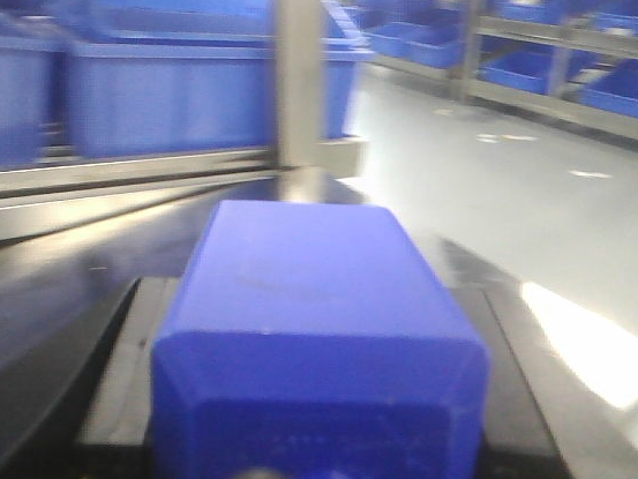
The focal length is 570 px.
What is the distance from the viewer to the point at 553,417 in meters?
0.081

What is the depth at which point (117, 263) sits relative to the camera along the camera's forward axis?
0.619 meters

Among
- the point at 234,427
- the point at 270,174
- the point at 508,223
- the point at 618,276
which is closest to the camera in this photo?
the point at 234,427

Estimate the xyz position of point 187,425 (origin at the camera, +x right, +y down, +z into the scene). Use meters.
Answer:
(-0.016, 0.022, 0.071)

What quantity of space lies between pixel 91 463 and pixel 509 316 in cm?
7.4

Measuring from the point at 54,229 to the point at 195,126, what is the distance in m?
0.241

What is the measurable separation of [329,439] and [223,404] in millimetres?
14

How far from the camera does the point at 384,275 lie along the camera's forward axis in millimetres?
90

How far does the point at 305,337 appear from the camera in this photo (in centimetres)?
7.4

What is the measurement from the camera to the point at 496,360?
93 millimetres

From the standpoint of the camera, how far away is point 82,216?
2.421 feet

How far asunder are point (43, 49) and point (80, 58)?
0.045 meters

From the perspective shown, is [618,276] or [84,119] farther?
[618,276]

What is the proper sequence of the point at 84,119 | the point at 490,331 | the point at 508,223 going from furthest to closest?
the point at 508,223 → the point at 84,119 → the point at 490,331

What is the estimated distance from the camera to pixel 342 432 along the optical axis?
0.074 metres

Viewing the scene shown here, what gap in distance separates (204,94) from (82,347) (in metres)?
0.769

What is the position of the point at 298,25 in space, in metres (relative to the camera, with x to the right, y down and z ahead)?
(-0.028, -0.293, 0.769)

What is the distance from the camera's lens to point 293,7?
29.82 inches

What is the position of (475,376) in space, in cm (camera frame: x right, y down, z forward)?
(2.0, 1.7, 7.4)

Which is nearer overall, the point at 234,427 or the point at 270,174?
the point at 234,427

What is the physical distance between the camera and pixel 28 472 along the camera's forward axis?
6.6cm

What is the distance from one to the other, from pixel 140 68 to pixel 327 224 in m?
0.729

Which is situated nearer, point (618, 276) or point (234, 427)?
point (234, 427)
